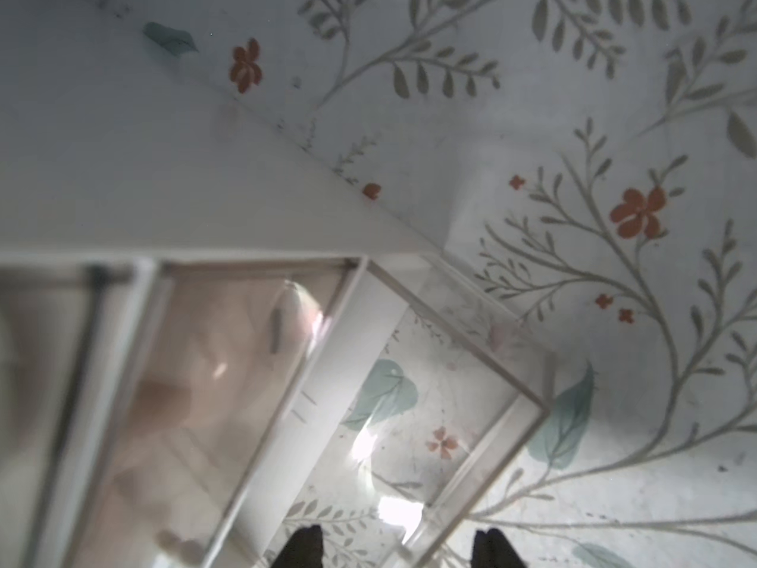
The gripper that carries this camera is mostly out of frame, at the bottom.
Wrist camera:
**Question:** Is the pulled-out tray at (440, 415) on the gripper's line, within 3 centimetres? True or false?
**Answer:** true

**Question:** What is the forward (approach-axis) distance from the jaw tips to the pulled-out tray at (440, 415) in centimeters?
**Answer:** 4.7

